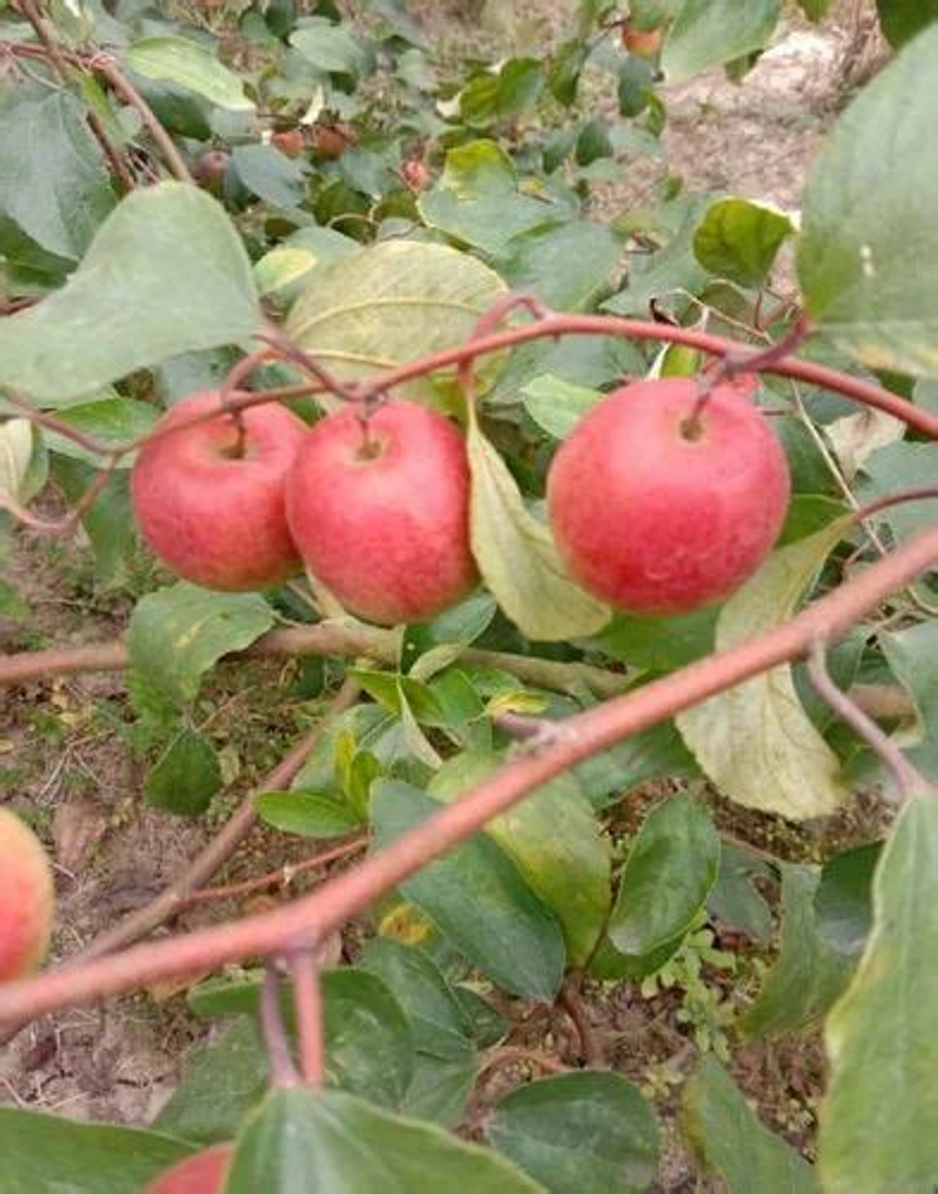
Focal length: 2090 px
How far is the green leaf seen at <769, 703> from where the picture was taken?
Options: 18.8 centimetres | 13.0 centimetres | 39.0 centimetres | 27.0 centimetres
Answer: 39.0 centimetres
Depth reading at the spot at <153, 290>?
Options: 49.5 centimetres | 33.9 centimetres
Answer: 33.9 centimetres
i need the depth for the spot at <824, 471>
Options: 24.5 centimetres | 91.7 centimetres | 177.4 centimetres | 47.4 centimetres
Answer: 47.4 centimetres
